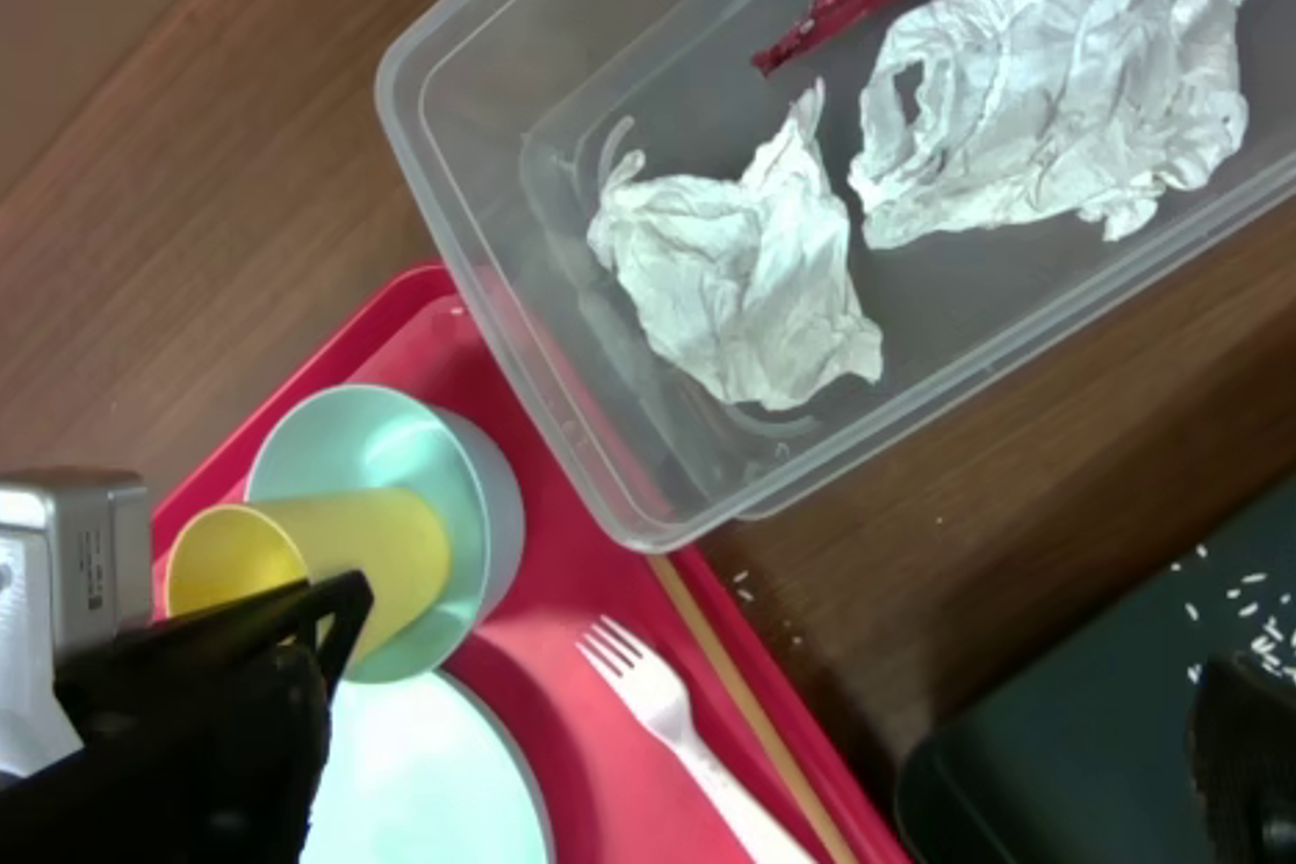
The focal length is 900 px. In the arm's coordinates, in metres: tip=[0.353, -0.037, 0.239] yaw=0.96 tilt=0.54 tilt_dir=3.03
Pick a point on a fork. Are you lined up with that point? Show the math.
Fork: pixel (632, 668)
Spot straight below the gripper: (943, 482)
Offset right in the picture ≈ -0.122 m
Offset up in the picture ≈ -0.078 m
Picture right, in the arm's axes = (cos(yaw), sin(yaw)) = (cos(0.96), sin(0.96)) = (0.574, 0.819)
Picture up, in the arm's axes = (-sin(yaw), cos(yaw)) = (-0.819, 0.574)
Move = offset right × picture right + offset up × picture up = -0.122 × (0.574, 0.819) + (-0.078) × (-0.819, 0.574) = (-0.006, -0.145) m
New position = tip + move = (0.353, -0.037) + (-0.006, -0.145) = (0.347, -0.182) m
Length of the move = √((-0.006)² + (-0.145)²) = 0.145 m
Lined up (within 0.02 m)? 0.145 ≥ 0.02, so no
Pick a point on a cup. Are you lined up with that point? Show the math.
Cup: pixel (250, 546)
Spot straight below the gripper: (943, 482)
Offset right in the picture ≈ -0.240 m
Offset up in the picture ≈ -0.025 m
Picture right, in the arm's axes = (cos(yaw), sin(yaw)) = (cos(0.96), sin(0.96)) = (0.574, 0.819)
Picture up, in the arm's axes = (-sin(yaw), cos(yaw)) = (-0.819, 0.574)
Move = offset right × picture right + offset up × picture up = -0.240 × (0.574, 0.819) + (-0.025) × (-0.819, 0.574) = (-0.117, -0.211) m
New position = tip + move = (0.353, -0.037) + (-0.117, -0.211) = (0.236, -0.248) m
Length of the move = √((-0.117)² + (-0.211)²) = 0.241 m
Lined up (within 0.02 m)? 0.241 ≥ 0.02, so no
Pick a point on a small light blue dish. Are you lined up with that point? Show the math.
Small light blue dish: pixel (361, 438)
Spot straight below the gripper: (943, 482)
Offset right in the picture ≈ -0.241 m
Offset up in the picture ≈ 0.012 m
Picture right, in the arm's axes = (cos(yaw), sin(yaw)) = (cos(0.96), sin(0.96)) = (0.574, 0.819)
Picture up, in the arm's axes = (-sin(yaw), cos(yaw)) = (-0.819, 0.574)
Move = offset right × picture right + offset up × picture up = -0.241 × (0.574, 0.819) + 0.012 × (-0.819, 0.574) = (-0.148, -0.190) m
New position = tip + move = (0.353, -0.037) + (-0.148, -0.190) = (0.205, -0.227) m
Length of the move = √((-0.148)² + (-0.190)²) = 0.241 m
Lined up (within 0.02 m)? 0.241 ≥ 0.02, so no
